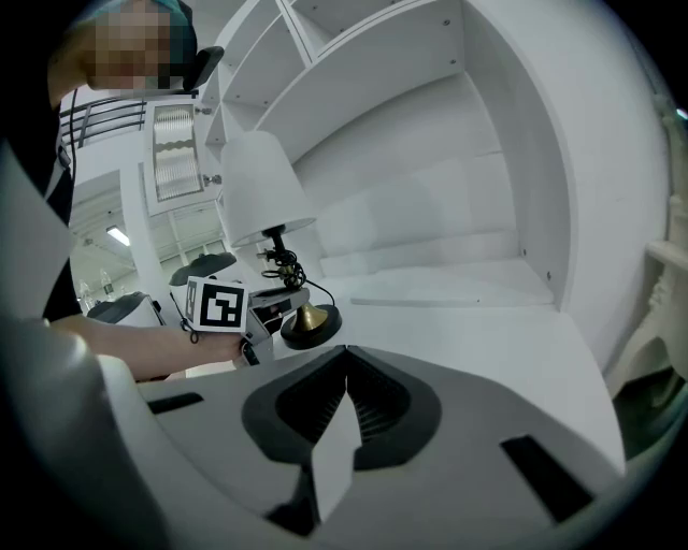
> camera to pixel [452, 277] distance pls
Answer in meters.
approximately 0.352 m
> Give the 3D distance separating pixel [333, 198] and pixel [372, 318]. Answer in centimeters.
approximately 46.0 cm
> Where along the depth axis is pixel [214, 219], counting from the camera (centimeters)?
approximately 392.6 cm
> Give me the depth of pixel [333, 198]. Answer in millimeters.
approximately 579 mm
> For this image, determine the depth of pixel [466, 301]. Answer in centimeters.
approximately 26.0 cm
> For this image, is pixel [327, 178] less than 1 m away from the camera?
yes
